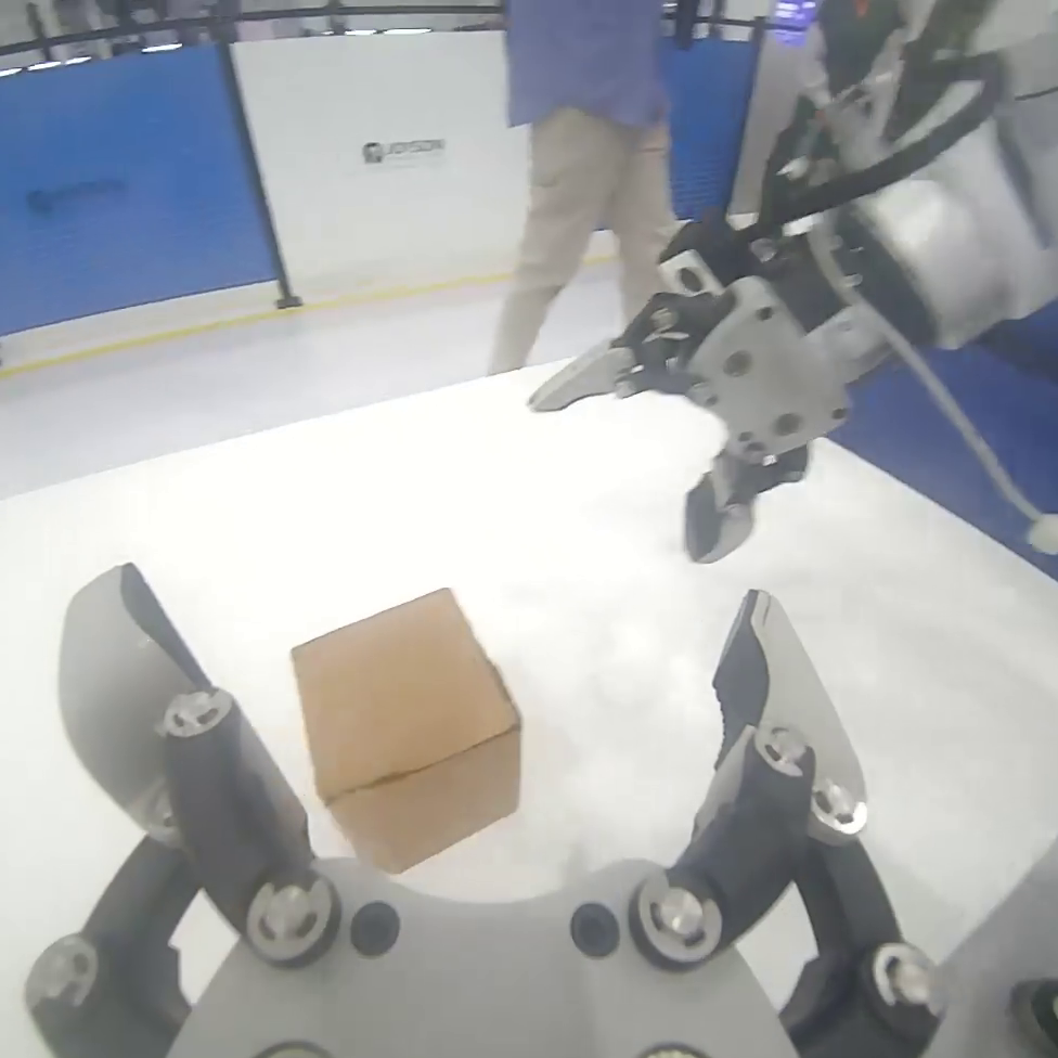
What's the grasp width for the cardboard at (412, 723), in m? about 0.079 meters
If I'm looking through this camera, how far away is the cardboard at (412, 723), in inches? about 8.0 inches
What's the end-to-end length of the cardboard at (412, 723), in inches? about 4.5 inches
